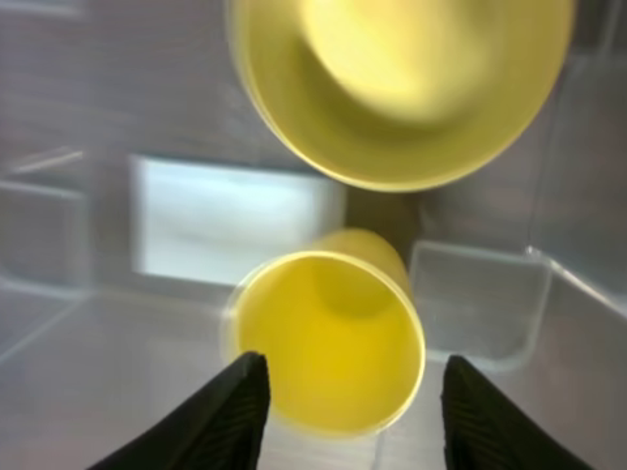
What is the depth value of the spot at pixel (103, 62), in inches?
Roughly 10 in
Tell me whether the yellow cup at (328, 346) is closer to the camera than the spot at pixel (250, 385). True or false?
False
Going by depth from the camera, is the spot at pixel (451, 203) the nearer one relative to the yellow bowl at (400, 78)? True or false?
False
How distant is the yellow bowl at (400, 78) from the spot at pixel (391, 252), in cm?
Roughly 9 cm
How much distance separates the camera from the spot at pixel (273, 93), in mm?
Roughly 173 mm
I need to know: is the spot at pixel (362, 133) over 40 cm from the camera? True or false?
False
